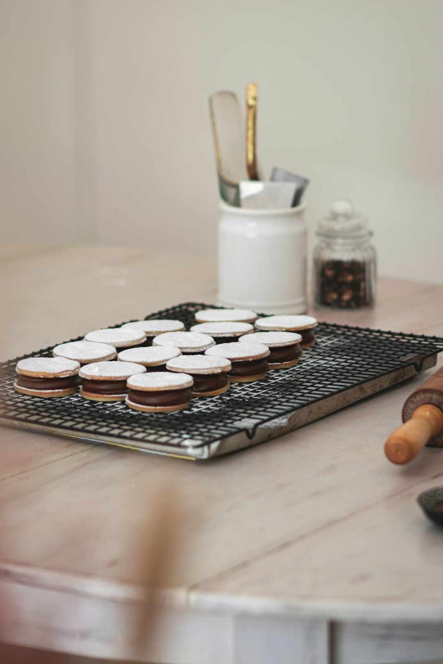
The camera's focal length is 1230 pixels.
the white ceramic crock how wide
(A) 0.06 metres
(B) 0.03 metres
(C) 0.01 metres
(D) 0.12 metres
=> D
the glass jar lid at (343,221) how wide
(A) 0.14 metres
(B) 0.07 metres
=> B
the glass jar with lid at (343,260) how wide
(A) 0.04 metres
(B) 0.08 metres
=> B
